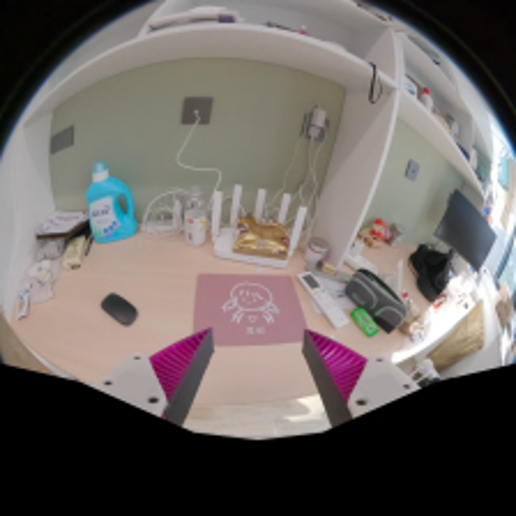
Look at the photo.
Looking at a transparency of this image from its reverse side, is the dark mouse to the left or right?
Right

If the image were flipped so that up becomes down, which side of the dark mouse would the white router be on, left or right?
Right

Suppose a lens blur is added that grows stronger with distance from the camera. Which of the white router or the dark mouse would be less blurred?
The dark mouse

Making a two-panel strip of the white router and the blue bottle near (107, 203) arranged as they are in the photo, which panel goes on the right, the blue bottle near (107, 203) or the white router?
The white router

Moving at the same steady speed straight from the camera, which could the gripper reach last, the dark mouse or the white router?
The white router

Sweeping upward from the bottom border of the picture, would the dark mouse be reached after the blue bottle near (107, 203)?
No

